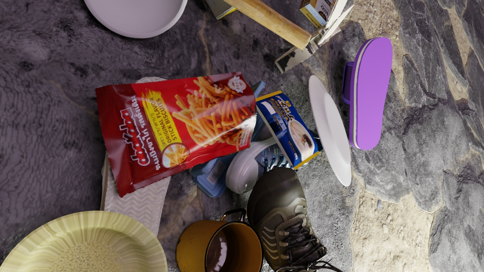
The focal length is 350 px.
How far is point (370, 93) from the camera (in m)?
0.81
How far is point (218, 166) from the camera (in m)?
0.56
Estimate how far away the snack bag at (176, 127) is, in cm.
47.6
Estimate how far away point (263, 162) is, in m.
0.58
